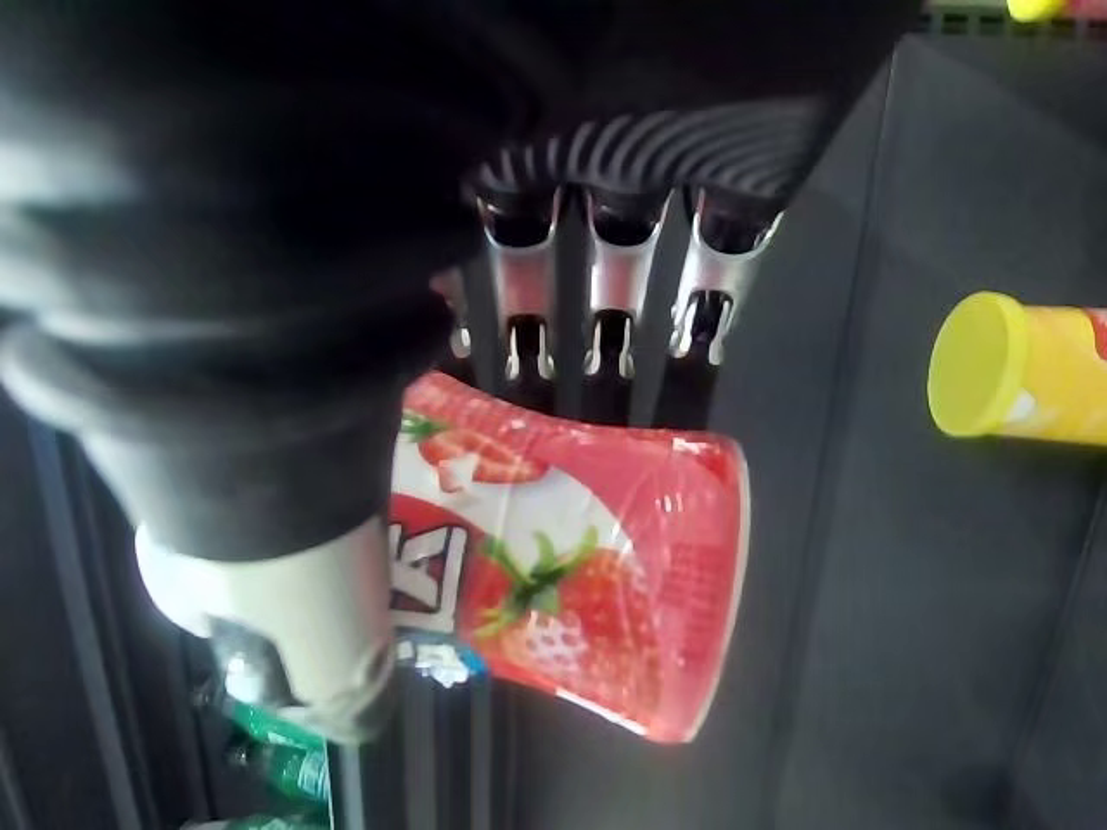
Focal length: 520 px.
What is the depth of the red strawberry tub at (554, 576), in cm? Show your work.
Real size ≈ 4.8 cm
Edge pixels: (530, 685), (589, 425)
Apparent size = √((589 − 530)² + (685 − 425)²) = 267 px
Depth = focal length × real size / apparent size = 520 × 4.8 / 267 = 9.3 cm
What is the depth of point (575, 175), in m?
0.08
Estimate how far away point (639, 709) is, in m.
0.09
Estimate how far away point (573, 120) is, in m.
0.06
